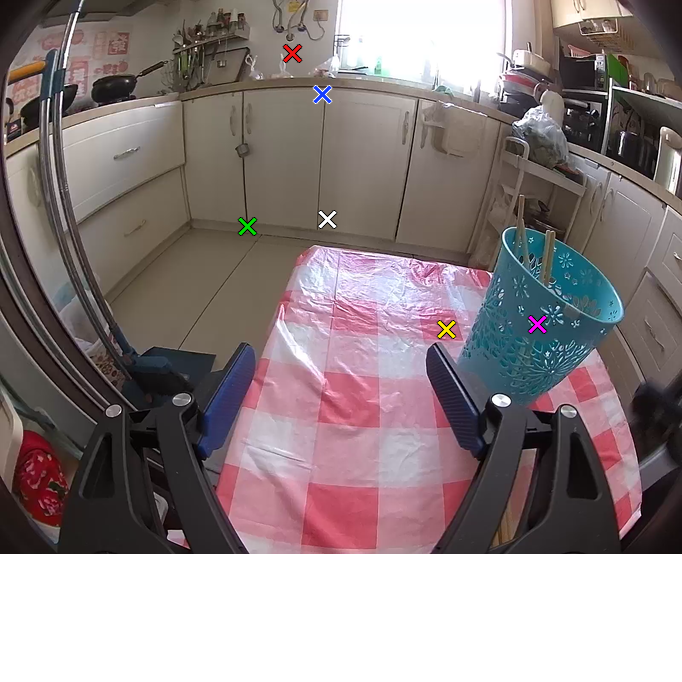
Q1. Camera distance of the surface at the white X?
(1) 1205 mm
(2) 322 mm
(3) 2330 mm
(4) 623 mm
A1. 1

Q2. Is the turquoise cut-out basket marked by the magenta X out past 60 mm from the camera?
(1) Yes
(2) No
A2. 1

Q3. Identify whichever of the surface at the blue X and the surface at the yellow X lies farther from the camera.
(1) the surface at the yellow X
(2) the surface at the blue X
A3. 2

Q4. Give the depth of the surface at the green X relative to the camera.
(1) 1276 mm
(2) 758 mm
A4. 1

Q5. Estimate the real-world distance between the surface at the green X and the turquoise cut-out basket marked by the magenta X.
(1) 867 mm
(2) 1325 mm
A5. 2

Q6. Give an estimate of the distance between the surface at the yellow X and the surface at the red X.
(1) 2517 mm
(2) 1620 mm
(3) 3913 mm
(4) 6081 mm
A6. 2

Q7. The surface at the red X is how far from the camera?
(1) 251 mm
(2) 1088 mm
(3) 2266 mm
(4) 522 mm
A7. 2

